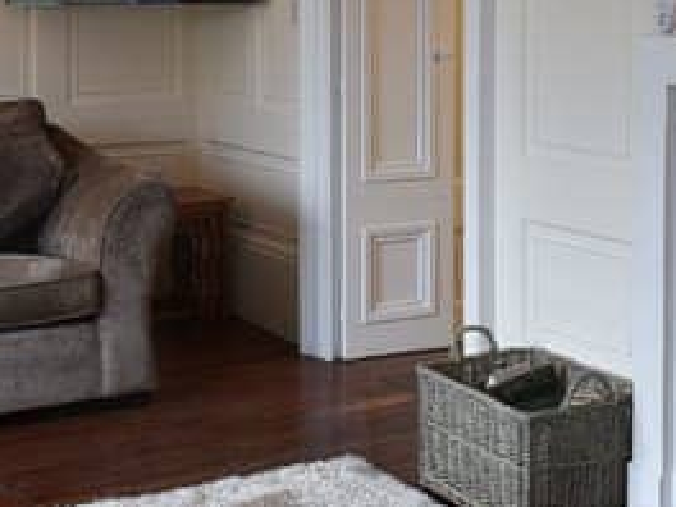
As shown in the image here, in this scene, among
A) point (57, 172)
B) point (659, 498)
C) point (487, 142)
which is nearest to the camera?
point (659, 498)

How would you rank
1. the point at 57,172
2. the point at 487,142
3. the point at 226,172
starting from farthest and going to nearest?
1. the point at 226,172
2. the point at 57,172
3. the point at 487,142

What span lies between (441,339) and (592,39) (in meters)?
2.14

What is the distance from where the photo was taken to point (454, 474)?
431 cm

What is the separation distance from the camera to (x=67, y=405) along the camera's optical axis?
5457 millimetres

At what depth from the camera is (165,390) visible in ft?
18.7

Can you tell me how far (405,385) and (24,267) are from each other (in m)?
1.37

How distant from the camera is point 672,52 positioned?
391 centimetres

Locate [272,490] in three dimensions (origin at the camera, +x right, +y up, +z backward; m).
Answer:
(-0.18, -0.66, -4.49)

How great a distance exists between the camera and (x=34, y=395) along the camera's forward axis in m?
5.30

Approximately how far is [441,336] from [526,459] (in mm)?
2287

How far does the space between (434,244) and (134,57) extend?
5.26ft

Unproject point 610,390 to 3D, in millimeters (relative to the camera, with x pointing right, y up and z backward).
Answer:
(725, -365, -4224)

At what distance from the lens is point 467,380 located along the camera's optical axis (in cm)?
452

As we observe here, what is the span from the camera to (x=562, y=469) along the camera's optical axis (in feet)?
13.3

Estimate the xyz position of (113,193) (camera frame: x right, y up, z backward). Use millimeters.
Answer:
(-743, 201, -5440)

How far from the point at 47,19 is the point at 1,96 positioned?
368 millimetres

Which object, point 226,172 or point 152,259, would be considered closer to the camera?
point 152,259

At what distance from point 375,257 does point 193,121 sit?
135cm

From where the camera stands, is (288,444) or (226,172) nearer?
(288,444)

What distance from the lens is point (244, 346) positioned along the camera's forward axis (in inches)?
250

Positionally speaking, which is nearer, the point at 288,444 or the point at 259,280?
the point at 288,444

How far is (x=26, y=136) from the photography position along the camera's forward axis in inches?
229
